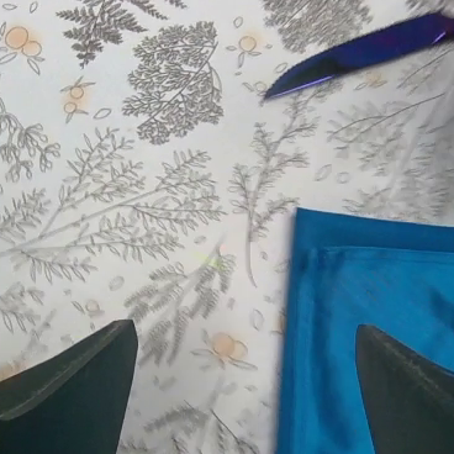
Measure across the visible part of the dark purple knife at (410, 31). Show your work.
Real span ≈ 1.7 cm
Endpoints: (407, 20), (417, 49)
Apparent span = √((417 − 407)² + (49 − 20)²) = 31 px
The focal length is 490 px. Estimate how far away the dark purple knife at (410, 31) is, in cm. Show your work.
Depth = focal length × real span / apparent span = 490 × 1.7 / 31 = 26.9 cm
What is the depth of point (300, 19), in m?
0.270
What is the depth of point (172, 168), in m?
0.252
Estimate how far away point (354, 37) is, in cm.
27.2
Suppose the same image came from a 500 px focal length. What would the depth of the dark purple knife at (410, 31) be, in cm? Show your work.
Depth = focal length × real span / apparent span = 500 × 1.7 / 31 = 27.4 cm
